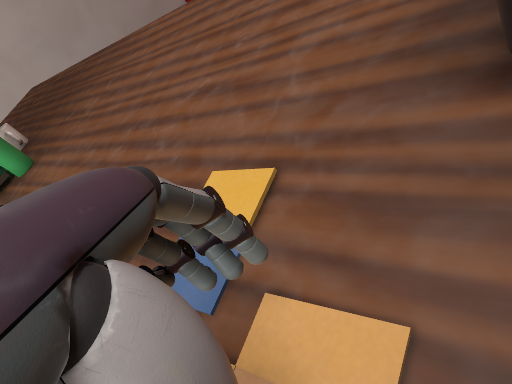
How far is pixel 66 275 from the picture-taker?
0.074 m

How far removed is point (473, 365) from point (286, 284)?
14.3 centimetres

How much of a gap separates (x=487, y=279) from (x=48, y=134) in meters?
1.223

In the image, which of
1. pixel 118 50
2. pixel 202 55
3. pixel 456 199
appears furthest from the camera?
pixel 118 50

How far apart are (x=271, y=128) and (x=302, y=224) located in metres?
0.164

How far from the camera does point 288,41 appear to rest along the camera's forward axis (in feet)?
1.918

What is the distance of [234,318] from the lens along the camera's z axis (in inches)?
12.91

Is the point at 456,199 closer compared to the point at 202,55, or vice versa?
the point at 456,199

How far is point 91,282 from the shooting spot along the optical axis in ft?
0.256

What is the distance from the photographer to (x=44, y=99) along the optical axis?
62.60 inches

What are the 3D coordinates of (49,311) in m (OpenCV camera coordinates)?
(-0.036, 0.021, 0.067)

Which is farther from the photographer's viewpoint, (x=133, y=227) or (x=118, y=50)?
(x=118, y=50)

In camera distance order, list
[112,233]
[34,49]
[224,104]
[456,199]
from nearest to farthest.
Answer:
[112,233] < [456,199] < [224,104] < [34,49]

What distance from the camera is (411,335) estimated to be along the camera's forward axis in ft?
0.784

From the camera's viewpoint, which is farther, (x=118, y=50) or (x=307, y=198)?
(x=118, y=50)

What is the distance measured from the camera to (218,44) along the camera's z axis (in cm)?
75.8

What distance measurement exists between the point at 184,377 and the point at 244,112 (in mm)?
475

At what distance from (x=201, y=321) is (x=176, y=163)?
48.5cm

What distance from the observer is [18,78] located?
2.607m

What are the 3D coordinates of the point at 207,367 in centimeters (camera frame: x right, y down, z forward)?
(-1.1, 3.9, 8.6)

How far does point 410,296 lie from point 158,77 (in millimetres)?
757

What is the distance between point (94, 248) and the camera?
0.085 m

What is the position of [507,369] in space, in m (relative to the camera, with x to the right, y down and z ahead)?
(0.132, 0.093, 0.202)
